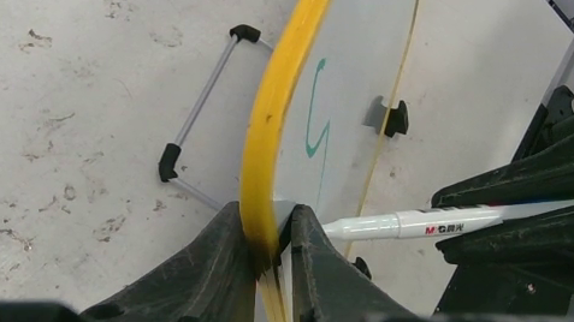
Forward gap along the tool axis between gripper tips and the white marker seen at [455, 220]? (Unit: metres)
0.020 m.
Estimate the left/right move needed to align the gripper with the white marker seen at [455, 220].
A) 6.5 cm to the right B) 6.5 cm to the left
A
